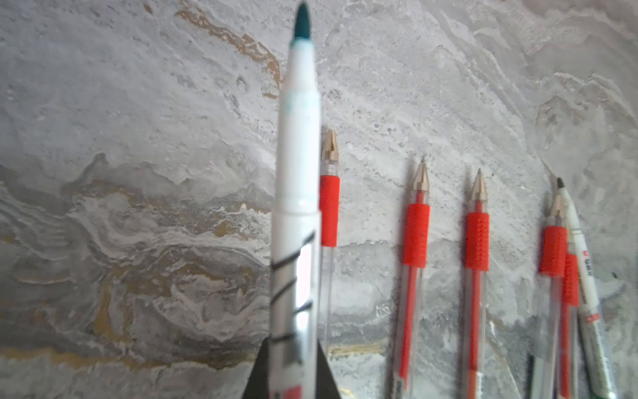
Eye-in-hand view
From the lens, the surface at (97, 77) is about 9.3 cm away.
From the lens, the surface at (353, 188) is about 13.4 cm away.
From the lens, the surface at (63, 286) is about 8.1 cm away.
